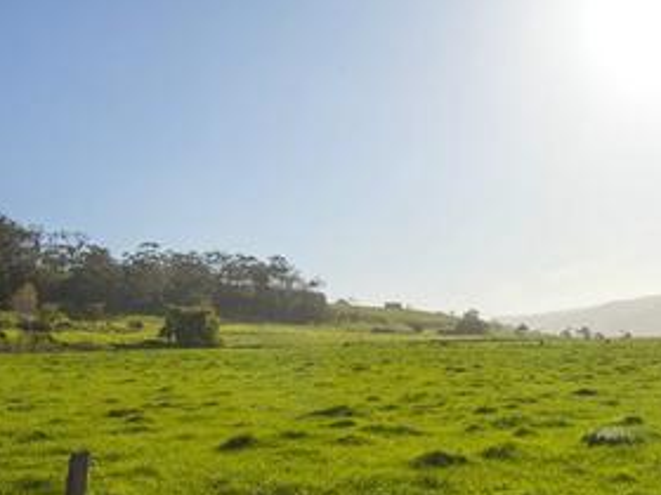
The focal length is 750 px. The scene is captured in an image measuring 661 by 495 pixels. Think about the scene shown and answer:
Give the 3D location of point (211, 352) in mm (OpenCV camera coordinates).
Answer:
(-11786, 10833, 85351)

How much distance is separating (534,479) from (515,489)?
1131 millimetres

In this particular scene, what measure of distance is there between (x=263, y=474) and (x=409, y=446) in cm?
513

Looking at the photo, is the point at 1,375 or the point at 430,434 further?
the point at 1,375

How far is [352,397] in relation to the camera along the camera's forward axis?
127 ft

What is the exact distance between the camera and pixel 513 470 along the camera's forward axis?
20.8m

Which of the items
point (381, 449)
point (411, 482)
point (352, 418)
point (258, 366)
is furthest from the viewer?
point (258, 366)

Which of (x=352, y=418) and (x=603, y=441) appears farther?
(x=352, y=418)

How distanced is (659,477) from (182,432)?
683 inches

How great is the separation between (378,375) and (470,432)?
986 inches

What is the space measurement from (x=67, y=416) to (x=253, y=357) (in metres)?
39.6

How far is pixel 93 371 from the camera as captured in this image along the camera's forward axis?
193 ft

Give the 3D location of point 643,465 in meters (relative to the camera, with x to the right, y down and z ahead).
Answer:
(8.66, 6.04, 20.26)

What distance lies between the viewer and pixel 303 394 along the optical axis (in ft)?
135

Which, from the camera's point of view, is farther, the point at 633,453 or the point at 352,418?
the point at 352,418

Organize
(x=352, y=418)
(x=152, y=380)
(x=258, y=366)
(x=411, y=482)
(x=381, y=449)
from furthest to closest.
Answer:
(x=258, y=366)
(x=152, y=380)
(x=352, y=418)
(x=381, y=449)
(x=411, y=482)

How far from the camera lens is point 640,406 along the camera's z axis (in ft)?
100

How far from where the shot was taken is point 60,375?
2178 inches

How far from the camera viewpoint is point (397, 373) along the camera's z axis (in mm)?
53195

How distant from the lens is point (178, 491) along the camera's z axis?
20925 millimetres

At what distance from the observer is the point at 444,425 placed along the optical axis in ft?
94.2

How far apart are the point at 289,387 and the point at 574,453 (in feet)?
80.1

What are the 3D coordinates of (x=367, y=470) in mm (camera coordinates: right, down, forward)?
(1199, 6073, 21689)
